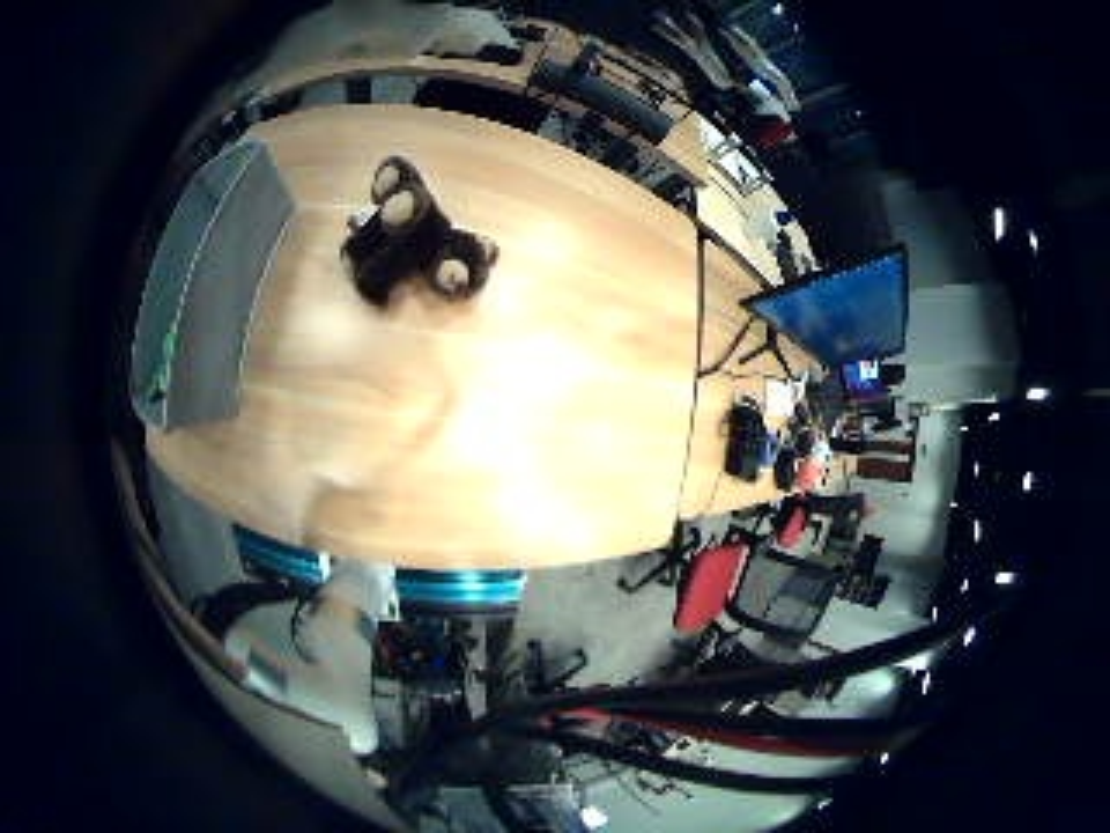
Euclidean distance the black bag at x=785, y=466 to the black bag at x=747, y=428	37.5 centimeters
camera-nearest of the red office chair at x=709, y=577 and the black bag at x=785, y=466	the black bag
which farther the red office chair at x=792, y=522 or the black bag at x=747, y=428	the red office chair
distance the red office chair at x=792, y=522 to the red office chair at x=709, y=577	112.0 centimeters
